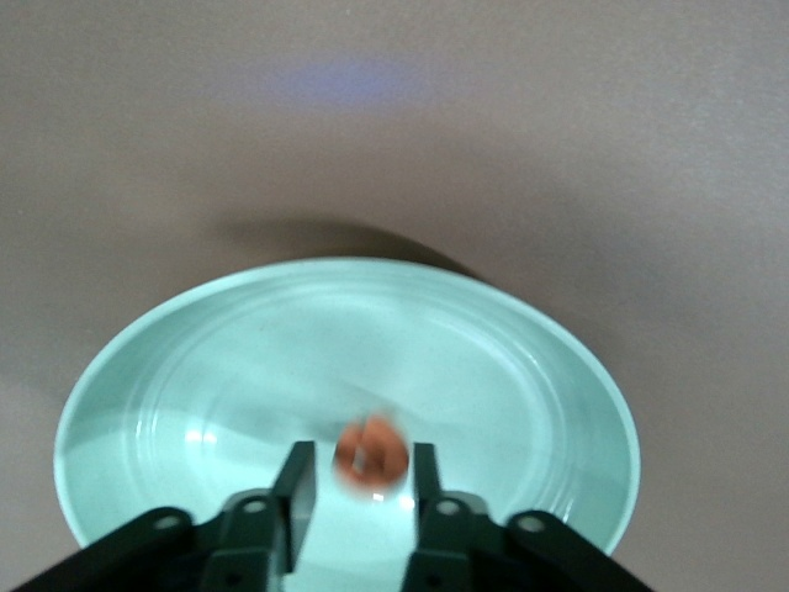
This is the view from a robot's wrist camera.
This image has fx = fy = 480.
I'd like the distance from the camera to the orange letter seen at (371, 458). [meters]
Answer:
0.155 m.
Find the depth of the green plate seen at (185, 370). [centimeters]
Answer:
Roughly 15.6 cm from the viewpoint.
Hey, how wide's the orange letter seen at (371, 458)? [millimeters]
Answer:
The orange letter seen at (371, 458): about 23 mm.
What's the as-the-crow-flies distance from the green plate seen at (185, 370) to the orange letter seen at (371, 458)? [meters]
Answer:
Close to 0.068 m.
